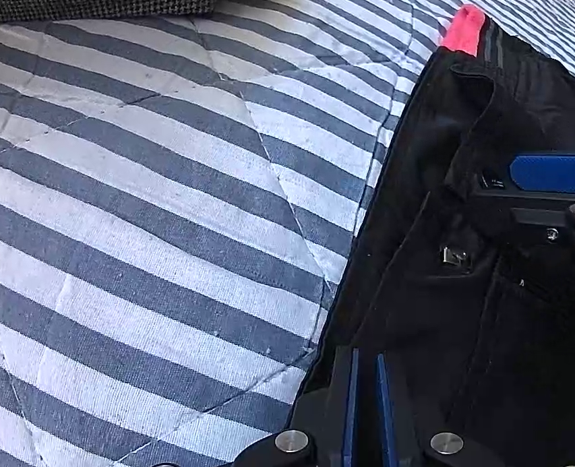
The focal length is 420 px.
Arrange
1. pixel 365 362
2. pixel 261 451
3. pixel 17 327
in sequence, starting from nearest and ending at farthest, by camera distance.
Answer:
1. pixel 261 451
2. pixel 17 327
3. pixel 365 362

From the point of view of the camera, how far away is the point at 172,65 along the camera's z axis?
0.156 metres

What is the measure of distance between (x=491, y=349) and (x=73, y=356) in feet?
0.482

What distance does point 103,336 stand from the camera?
108 millimetres

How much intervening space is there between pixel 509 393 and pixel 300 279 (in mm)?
96

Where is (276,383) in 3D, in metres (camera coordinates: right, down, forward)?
(-0.004, 0.043, 0.116)

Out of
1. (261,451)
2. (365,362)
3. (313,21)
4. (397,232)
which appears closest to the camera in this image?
(261,451)

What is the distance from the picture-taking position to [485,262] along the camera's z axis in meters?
0.158

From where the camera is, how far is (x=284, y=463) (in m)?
0.068

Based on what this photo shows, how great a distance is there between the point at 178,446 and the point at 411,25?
9.49 inches

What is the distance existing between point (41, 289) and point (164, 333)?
41 millimetres

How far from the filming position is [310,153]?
15.5 cm

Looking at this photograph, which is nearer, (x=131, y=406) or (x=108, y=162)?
(x=131, y=406)

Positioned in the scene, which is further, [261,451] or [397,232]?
[397,232]

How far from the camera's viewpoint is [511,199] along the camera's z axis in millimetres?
143

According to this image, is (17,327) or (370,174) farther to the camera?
(370,174)

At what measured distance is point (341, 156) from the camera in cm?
15.9

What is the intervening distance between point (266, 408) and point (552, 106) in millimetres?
240

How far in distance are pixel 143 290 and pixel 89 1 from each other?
124mm

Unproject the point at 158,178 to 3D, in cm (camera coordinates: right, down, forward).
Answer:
(-4.4, -1.8, 13.4)

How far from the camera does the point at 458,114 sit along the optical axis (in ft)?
0.618

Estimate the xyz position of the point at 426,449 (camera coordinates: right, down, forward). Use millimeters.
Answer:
(26, 42, 70)

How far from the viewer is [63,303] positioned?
10.9 centimetres
